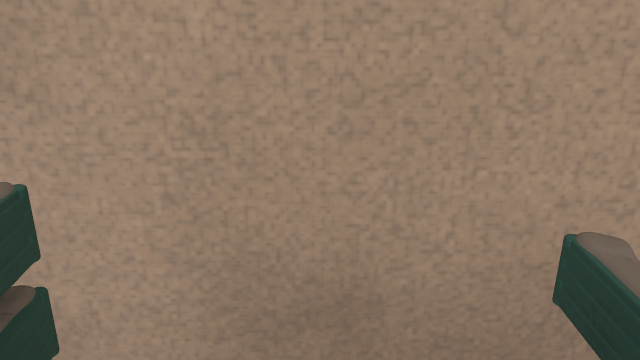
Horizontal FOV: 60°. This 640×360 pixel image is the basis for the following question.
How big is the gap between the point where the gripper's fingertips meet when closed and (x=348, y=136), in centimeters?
10.6

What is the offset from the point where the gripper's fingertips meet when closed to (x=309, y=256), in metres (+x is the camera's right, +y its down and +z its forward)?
(-0.001, 0.013, 0.118)

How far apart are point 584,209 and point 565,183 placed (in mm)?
16

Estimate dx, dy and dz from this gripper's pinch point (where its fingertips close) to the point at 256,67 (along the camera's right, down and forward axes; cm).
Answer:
(-2.1, -6.5, 8.6)

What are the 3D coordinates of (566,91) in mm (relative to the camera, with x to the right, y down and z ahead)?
(100, -36, 225)

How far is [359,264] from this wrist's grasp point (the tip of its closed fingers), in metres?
0.12

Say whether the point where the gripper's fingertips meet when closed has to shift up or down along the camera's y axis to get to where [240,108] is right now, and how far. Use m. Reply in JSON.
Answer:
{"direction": "up", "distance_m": 0.050}

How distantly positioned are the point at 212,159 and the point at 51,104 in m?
0.07

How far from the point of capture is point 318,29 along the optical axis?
213 mm

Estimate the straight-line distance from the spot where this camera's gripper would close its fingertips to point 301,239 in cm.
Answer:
11.5

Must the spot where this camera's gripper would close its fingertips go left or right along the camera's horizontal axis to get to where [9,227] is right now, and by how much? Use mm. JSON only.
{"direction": "left", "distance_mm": 60}

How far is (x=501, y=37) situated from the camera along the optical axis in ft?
0.71

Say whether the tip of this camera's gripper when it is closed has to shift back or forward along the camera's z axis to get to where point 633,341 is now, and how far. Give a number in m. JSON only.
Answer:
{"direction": "back", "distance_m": 0.027}

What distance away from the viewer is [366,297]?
258 millimetres

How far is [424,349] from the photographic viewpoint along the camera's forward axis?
10.64 inches

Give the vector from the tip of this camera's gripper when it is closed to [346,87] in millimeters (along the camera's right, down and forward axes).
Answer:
(14, -58, 90)

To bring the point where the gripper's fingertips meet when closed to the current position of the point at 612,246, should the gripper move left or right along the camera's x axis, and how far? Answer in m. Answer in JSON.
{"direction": "right", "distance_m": 0.067}

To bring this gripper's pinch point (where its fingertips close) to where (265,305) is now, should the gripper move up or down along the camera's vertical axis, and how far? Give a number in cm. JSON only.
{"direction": "down", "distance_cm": 3.8}

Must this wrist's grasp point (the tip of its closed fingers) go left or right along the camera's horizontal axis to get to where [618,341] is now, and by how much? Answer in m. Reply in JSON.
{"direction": "right", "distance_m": 0.061}

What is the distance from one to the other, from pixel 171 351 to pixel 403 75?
0.552 feet
